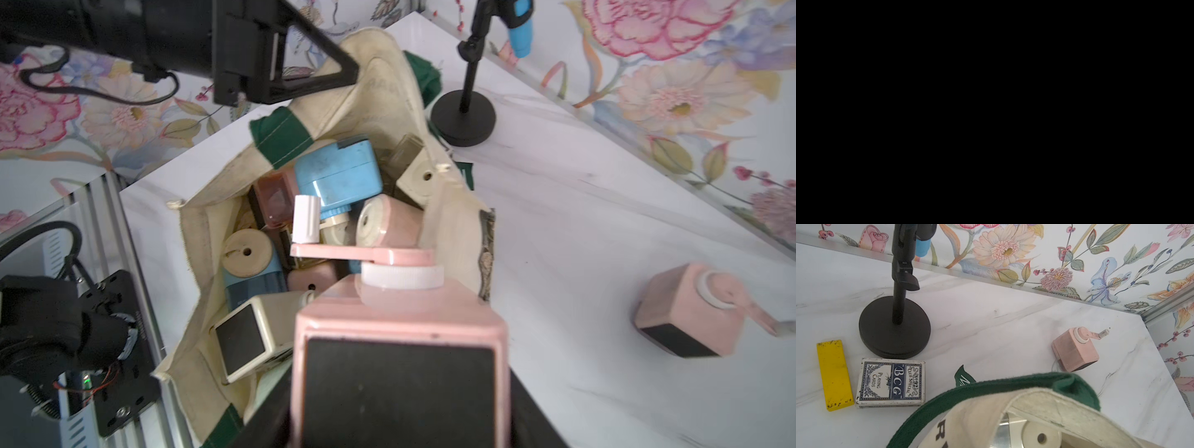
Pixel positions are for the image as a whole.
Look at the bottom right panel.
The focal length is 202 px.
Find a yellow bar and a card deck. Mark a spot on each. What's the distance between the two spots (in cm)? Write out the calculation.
Yellow bar: at (833, 375), depth ~ 27.3 cm
Card deck: at (891, 384), depth ~ 28.9 cm
Offset across the image ~ 7.1 cm
Depth offset = 28.9 - 27.3 = 1.6 cm
Total distance = sqrt(offset across the image**2 + depth offset**2) = sqrt(7.1**2 + 1.6**2) = 7.3 cm
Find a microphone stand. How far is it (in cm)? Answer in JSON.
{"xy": [895, 329], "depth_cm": 32.6}
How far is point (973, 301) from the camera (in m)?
0.435
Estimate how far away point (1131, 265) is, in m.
0.537
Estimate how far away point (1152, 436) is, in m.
0.477
